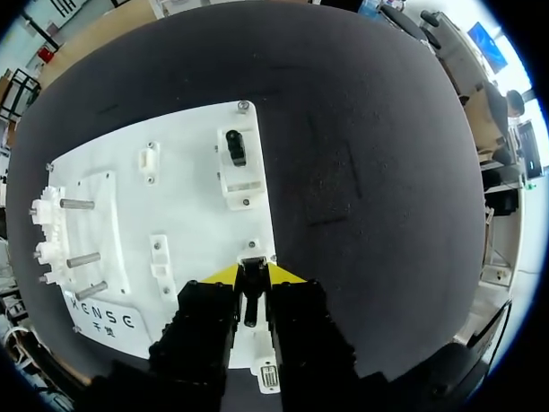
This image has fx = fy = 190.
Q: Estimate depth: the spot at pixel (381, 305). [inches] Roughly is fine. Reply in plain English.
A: Estimated at 6 in.
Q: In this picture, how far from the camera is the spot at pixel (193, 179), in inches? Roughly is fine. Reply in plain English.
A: Its depth is about 5 in.
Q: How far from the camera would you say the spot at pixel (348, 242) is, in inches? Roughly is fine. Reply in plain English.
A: About 6 in from the camera.
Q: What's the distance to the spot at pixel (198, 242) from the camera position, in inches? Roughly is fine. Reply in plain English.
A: Around 5 in.
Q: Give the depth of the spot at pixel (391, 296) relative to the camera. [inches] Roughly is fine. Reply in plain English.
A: Estimated at 6 in.
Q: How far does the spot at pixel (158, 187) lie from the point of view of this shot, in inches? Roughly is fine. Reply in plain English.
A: About 5 in from the camera.
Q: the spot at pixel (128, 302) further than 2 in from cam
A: Yes
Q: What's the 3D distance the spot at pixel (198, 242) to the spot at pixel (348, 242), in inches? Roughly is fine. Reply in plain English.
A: Close to 5 in.
